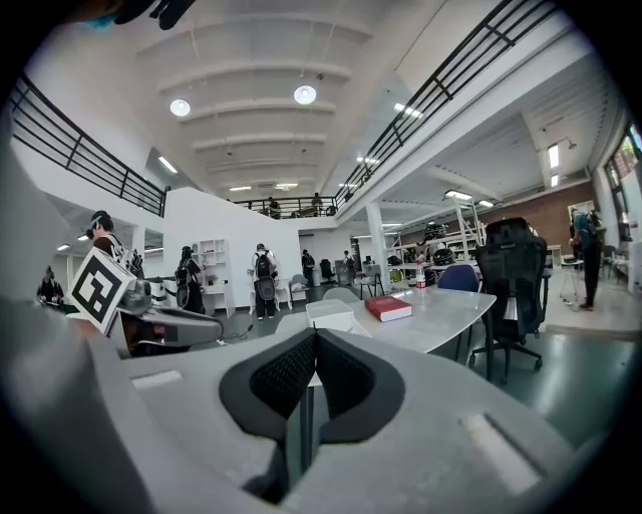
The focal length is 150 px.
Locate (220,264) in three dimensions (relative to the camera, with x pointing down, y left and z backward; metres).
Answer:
(0.273, 2.435, -3.397)

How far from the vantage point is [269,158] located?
18.073 ft

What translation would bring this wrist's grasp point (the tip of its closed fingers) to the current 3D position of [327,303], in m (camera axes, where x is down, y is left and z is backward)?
(0.223, -0.060, -0.704)

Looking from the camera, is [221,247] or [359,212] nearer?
[221,247]

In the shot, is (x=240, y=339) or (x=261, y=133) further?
(x=261, y=133)

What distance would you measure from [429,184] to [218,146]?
6928 millimetres

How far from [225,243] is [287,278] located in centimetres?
180.1

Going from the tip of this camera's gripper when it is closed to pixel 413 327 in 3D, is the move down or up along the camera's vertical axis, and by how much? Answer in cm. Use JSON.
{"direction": "down", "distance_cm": 25.1}

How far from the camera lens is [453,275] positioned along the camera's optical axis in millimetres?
1215

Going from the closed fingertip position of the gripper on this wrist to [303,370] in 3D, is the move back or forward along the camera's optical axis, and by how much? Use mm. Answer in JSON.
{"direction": "back", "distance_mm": 22}

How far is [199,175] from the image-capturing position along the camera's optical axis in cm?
469.6

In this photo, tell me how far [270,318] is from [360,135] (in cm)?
545.7

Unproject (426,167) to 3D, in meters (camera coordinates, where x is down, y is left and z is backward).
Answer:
(-1.400, -1.763, -1.948)

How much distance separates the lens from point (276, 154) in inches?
212.39

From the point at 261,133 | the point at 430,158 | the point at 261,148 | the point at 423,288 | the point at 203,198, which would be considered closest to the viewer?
the point at 423,288

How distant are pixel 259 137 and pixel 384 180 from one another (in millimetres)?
4709

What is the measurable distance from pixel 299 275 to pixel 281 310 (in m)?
0.973

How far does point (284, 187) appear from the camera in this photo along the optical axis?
6848 mm

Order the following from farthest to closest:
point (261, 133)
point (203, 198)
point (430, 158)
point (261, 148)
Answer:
point (261, 148)
point (261, 133)
point (203, 198)
point (430, 158)

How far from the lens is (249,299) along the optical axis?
3.575 metres

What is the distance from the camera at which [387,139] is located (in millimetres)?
2632

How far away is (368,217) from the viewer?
3.602 m

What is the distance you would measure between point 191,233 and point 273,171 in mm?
4581

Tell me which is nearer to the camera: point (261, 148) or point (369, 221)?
point (369, 221)

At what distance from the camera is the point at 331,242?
19.317 ft

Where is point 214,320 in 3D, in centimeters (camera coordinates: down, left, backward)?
(9.4, 14.5, -17.7)

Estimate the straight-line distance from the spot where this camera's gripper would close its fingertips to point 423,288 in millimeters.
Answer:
1154
